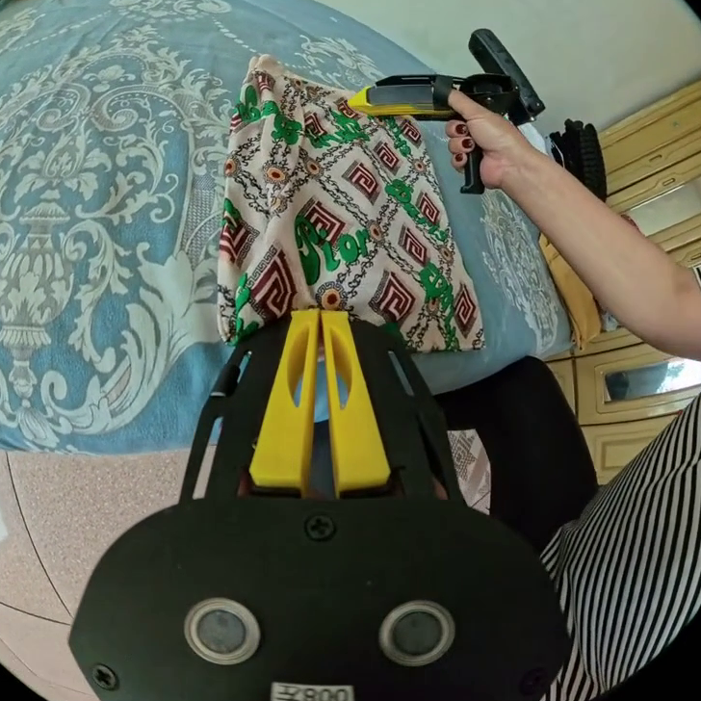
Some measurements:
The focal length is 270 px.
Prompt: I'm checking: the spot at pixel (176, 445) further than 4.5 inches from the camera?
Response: Yes

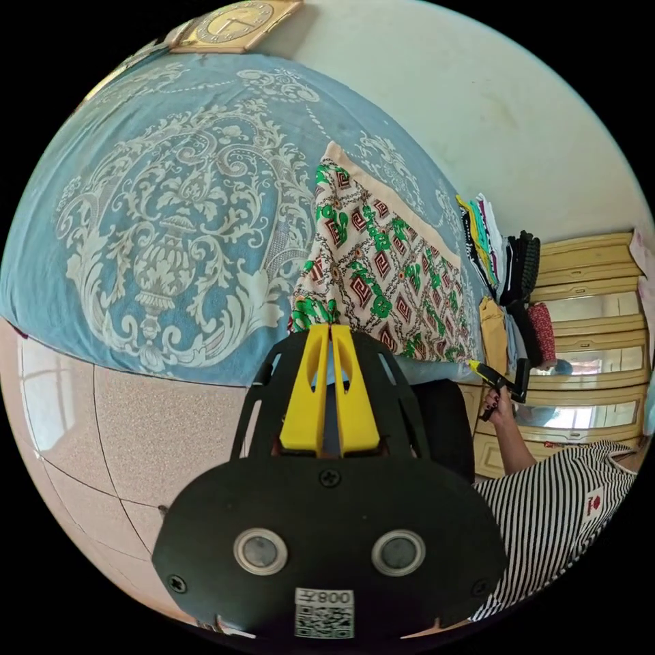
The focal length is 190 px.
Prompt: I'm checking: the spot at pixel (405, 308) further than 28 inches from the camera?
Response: No

